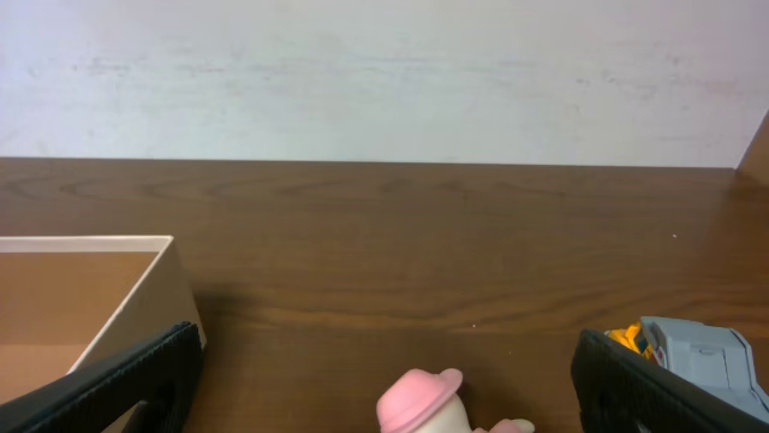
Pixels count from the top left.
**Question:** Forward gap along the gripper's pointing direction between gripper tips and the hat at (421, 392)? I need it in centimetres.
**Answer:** 8.5 centimetres

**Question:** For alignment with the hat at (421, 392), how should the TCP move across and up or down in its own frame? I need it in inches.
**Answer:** right 0.9 inches and down 4.3 inches

